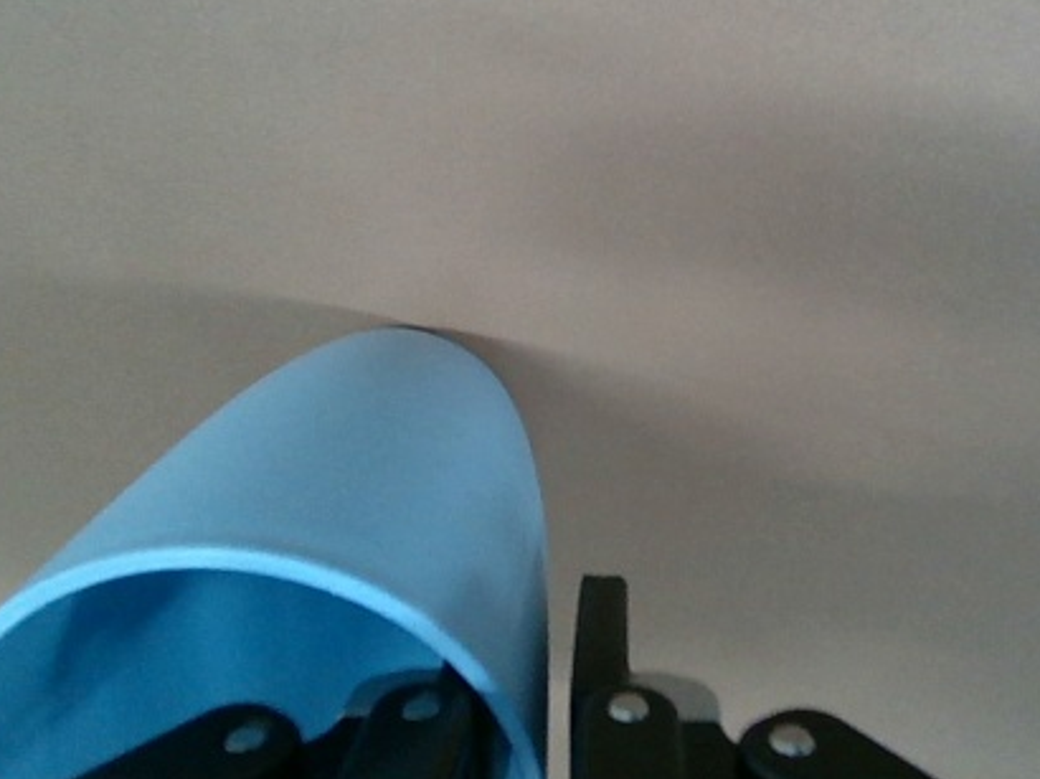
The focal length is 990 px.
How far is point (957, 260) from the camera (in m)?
0.207
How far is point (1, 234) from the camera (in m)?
0.207
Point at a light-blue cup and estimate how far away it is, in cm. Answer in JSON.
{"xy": [341, 531], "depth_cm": 12.4}
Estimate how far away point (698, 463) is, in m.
0.223
